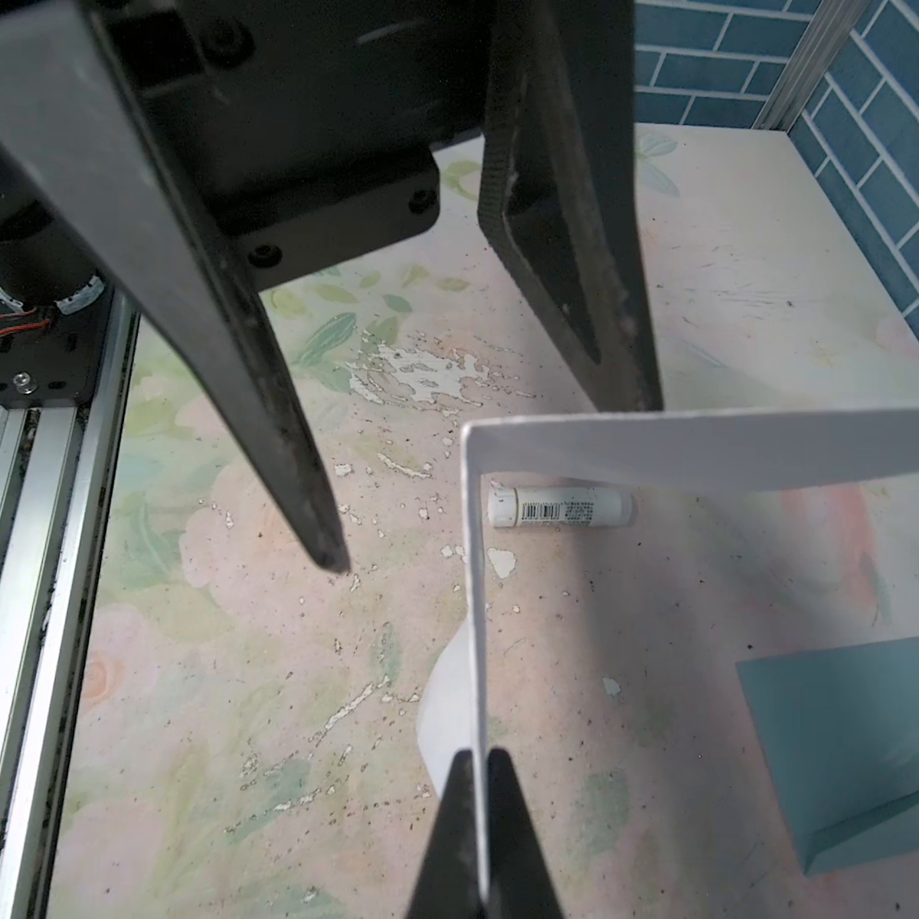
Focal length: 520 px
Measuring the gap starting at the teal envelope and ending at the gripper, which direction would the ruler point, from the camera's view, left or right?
left
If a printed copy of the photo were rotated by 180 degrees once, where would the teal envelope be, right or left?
left
